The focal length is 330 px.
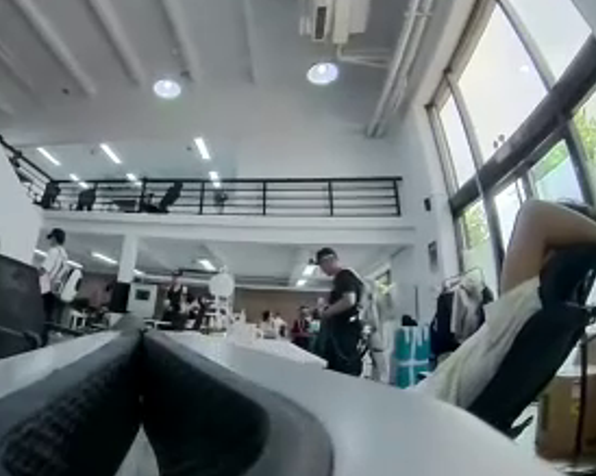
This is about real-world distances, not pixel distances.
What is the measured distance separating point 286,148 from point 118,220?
3.462 metres

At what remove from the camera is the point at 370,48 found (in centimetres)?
533.8

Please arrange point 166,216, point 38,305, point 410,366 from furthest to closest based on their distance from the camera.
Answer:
point 166,216, point 410,366, point 38,305

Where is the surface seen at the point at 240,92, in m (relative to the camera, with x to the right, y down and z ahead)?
(-0.993, -2.871, 6.134)

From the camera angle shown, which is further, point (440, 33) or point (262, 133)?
point (262, 133)

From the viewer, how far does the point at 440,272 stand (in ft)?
16.553

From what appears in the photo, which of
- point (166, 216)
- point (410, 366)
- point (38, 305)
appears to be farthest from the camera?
point (166, 216)

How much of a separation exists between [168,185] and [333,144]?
3346mm

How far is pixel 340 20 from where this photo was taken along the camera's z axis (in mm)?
4360

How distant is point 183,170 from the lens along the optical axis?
648.3 centimetres

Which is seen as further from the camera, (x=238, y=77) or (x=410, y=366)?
(x=238, y=77)

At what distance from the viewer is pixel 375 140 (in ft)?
20.798

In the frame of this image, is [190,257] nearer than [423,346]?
No

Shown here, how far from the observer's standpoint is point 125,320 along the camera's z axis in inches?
129.20

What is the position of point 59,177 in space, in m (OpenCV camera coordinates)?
(-5.687, -1.362, 6.452)

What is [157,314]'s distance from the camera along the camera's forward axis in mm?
3836

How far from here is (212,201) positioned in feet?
20.003

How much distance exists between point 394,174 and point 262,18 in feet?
11.751

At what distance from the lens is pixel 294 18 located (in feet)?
16.084

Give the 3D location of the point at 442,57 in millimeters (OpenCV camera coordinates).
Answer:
(2245, -2401, 4536)

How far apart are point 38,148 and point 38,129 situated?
1.593 ft

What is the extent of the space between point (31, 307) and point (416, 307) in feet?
17.708

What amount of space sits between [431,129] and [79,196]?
7051mm
